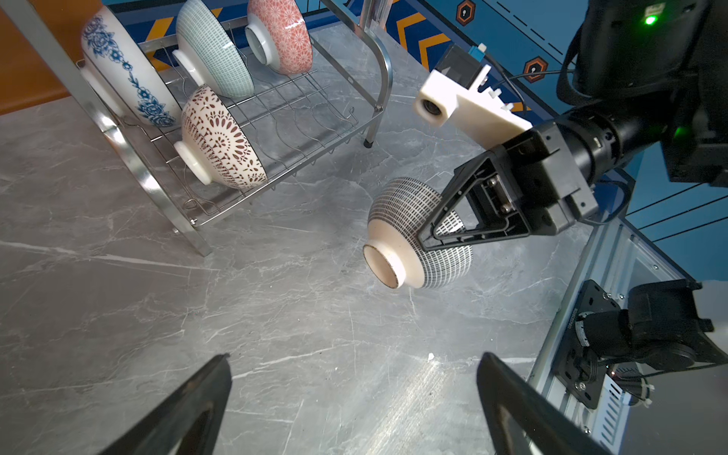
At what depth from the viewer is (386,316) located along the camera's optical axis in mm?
346

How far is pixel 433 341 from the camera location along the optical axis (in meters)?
0.350

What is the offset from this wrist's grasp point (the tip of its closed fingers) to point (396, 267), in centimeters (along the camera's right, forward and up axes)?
(3.6, 13.1, 1.4)

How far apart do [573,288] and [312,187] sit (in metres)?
0.491

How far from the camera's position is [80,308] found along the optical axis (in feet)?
0.870

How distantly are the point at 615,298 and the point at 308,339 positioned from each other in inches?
22.25

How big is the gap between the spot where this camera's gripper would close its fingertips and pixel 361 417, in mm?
251

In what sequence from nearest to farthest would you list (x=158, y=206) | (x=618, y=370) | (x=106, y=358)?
1. (x=158, y=206)
2. (x=106, y=358)
3. (x=618, y=370)

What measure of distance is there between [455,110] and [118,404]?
39.6cm

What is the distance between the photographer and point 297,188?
39.3 centimetres

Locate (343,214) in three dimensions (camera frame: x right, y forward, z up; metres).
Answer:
(-0.020, 0.395, 0.014)

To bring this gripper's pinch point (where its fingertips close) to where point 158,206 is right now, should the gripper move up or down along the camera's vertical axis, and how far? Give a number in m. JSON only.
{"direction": "up", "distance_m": 0.065}

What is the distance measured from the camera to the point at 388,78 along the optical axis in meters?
0.357

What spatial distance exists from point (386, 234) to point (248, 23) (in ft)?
1.144

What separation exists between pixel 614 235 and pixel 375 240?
627mm

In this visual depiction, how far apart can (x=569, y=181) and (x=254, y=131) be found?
0.409m

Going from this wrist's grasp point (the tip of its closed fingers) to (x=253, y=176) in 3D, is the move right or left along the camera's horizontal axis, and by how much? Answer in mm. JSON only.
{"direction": "left", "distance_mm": 111}

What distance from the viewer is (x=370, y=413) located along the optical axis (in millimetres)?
295

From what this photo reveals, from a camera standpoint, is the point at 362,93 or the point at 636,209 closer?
the point at 362,93

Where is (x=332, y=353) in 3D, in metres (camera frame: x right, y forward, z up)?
(-0.029, 0.311, -0.148)

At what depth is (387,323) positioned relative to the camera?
0.343 meters

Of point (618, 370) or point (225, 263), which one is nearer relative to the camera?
point (225, 263)

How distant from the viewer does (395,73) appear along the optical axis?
0.587m

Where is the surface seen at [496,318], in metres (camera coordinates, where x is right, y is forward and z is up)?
(0.215, 0.391, -0.136)

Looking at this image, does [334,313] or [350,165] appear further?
[350,165]

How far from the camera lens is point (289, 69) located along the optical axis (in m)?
0.386

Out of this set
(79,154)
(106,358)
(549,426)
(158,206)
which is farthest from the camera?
(79,154)
